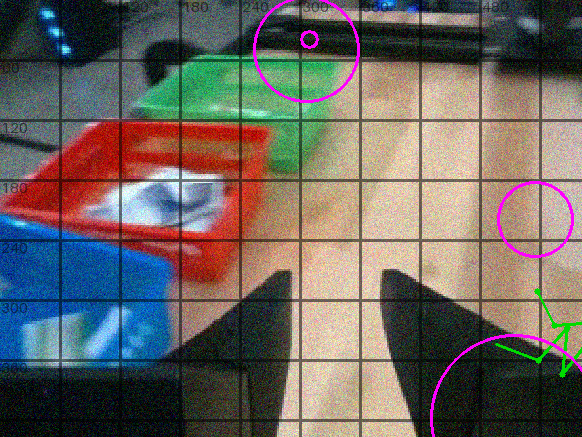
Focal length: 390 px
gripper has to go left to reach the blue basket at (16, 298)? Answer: Yes
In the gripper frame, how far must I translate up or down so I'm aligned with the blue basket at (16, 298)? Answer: Down by 3.1 inches
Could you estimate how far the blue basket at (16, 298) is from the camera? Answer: 10.1 inches
